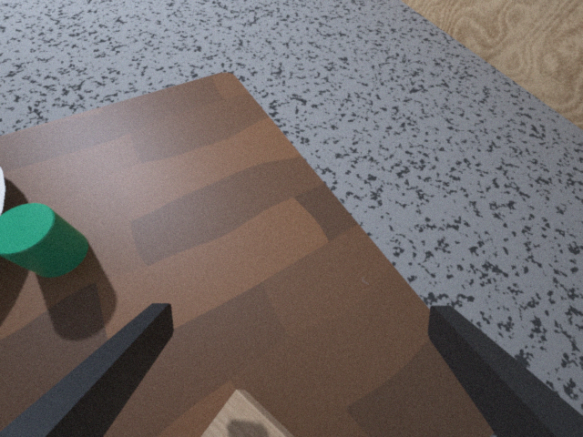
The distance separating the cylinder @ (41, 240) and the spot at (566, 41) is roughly 50.0 centimetres.
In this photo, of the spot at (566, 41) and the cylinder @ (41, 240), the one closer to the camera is the cylinder @ (41, 240).
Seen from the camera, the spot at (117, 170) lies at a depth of 24.8 centimetres.
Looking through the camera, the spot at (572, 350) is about 18.6 centimetres away.
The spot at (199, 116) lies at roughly 28.9 centimetres from the camera.
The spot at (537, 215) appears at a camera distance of 24.3 centimetres.
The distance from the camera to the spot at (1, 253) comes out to 16.4 centimetres.
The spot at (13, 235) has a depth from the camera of 17.0 centimetres.
